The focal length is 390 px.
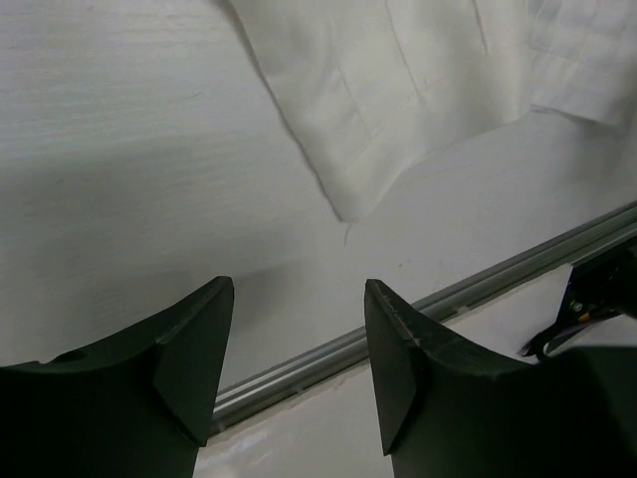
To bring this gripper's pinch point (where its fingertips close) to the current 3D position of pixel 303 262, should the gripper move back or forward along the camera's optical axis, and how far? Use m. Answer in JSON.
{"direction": "forward", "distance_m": 0.061}

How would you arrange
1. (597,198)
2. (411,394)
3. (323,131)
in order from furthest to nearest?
(597,198) → (323,131) → (411,394)

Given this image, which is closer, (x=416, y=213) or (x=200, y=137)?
(x=200, y=137)

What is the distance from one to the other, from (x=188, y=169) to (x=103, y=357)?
0.100 meters

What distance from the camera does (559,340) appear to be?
0.430m

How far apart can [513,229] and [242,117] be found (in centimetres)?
23.9

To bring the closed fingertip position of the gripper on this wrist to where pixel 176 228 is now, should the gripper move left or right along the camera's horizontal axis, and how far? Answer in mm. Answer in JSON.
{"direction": "left", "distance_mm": 52}

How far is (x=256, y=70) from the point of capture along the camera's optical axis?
15.8cm

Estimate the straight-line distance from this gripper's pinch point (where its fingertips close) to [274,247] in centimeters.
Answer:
5.1

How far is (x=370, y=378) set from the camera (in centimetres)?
27.5

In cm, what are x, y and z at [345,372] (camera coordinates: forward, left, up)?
(26.4, -2.4, -8.8)

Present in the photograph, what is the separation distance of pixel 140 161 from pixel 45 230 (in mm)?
43

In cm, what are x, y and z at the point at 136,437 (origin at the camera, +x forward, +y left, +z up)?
(7.1, 3.2, -3.6)

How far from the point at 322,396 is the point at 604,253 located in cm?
35.1

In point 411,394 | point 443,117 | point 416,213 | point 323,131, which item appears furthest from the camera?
point 416,213

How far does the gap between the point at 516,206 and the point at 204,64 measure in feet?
0.816

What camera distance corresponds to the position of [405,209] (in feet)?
0.769

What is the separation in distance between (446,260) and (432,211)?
0.154 ft

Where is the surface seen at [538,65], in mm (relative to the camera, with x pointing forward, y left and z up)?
(243, -144, 112)

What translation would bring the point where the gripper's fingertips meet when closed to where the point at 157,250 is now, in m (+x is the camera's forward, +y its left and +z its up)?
(0.018, 0.060, 0.013)

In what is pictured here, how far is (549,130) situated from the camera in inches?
10.93

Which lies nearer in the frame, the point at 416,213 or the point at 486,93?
the point at 486,93

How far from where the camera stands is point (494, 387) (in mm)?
44

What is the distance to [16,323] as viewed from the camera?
5.90 inches

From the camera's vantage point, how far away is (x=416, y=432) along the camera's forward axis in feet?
0.248

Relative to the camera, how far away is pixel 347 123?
0.616 feet

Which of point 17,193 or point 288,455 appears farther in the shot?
point 288,455
